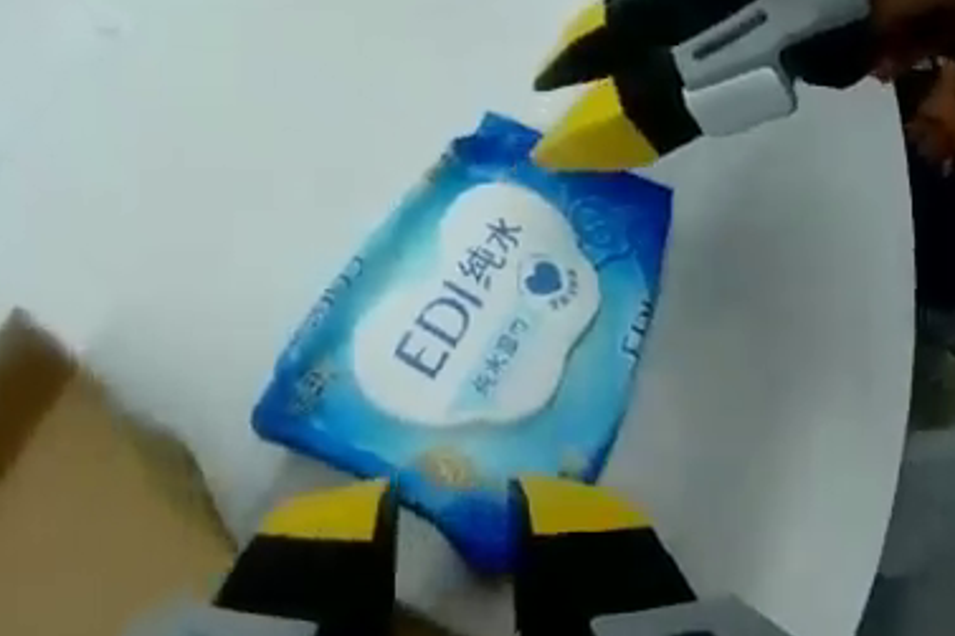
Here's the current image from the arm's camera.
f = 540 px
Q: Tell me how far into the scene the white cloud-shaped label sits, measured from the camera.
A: roughly 0.190 m
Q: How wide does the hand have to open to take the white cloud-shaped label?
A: roughly 0.063 m
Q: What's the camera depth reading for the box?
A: roughly 0.155 m
